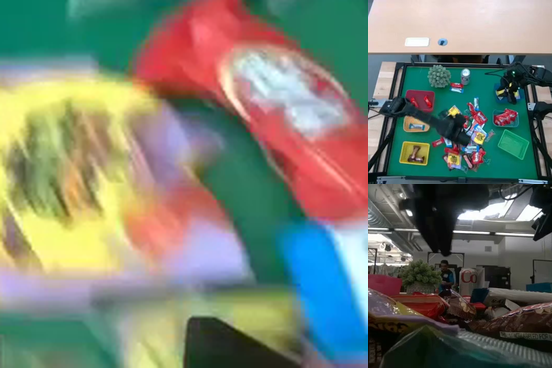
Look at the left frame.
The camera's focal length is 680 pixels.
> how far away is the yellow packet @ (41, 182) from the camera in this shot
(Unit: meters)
about 0.201 m
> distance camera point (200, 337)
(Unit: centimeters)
about 9.9 cm
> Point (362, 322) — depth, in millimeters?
about 178 mm
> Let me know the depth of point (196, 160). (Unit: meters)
about 0.207 m
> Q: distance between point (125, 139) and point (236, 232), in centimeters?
about 4.3 cm
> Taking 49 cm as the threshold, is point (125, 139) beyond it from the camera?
no
